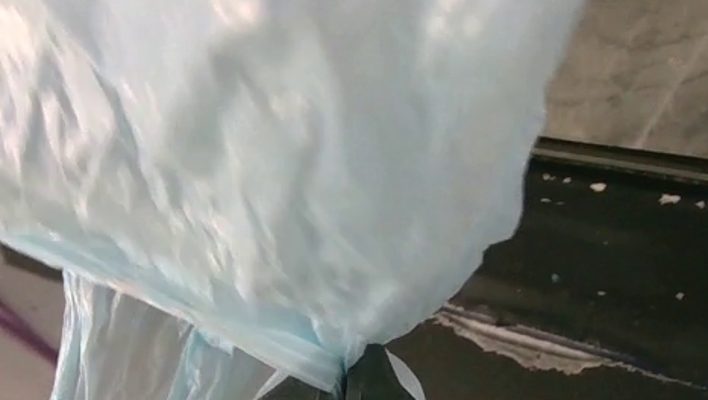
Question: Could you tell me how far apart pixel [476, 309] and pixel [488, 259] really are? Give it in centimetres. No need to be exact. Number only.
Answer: 2

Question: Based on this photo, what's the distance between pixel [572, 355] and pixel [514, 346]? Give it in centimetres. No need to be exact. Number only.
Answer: 2

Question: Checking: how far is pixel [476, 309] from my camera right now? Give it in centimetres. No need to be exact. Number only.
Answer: 24

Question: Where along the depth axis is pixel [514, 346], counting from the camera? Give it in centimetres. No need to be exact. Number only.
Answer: 24

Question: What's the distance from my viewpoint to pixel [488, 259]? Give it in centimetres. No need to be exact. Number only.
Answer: 23

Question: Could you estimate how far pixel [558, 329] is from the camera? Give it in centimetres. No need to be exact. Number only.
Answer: 23

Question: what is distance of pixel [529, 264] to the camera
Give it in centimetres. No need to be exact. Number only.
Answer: 22

